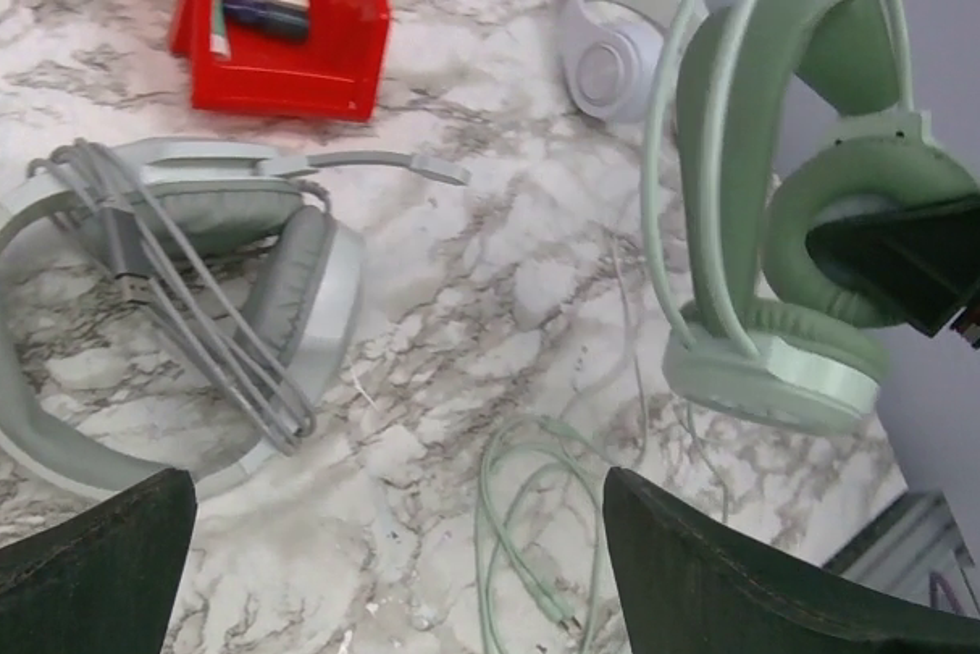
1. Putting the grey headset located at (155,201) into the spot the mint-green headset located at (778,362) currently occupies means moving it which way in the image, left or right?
right
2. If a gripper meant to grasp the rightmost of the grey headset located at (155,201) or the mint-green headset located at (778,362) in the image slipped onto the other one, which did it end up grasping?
the grey headset
